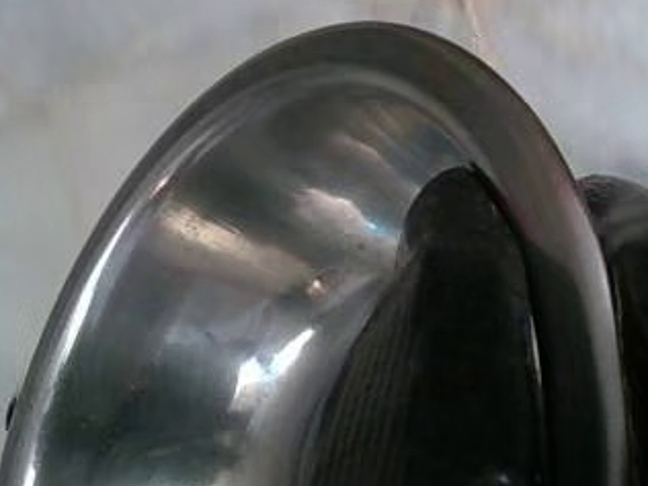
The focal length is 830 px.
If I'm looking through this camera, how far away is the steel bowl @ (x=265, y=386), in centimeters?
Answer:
16.0 centimeters
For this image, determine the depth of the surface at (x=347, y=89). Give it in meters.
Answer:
0.118 meters
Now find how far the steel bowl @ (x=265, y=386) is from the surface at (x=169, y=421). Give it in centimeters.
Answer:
1.9 centimeters
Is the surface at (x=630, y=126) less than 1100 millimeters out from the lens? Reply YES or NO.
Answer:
YES
